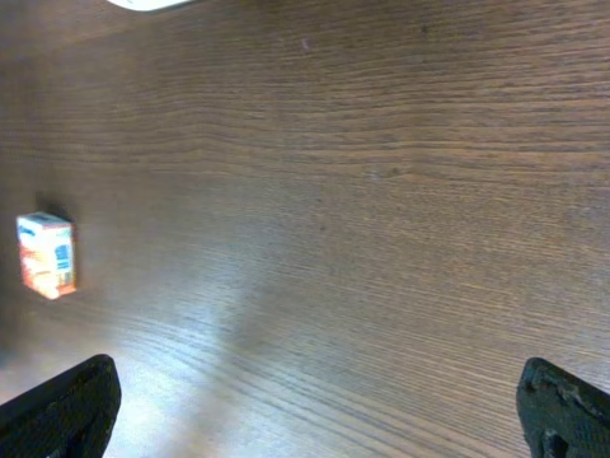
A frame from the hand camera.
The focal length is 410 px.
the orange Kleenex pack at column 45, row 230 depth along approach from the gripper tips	11 in
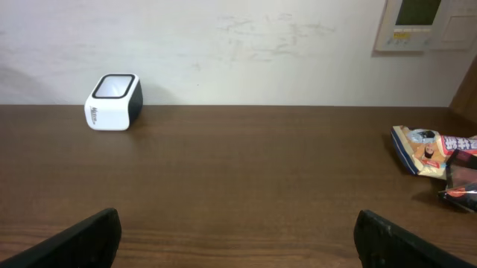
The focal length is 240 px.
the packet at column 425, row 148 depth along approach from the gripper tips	11 in
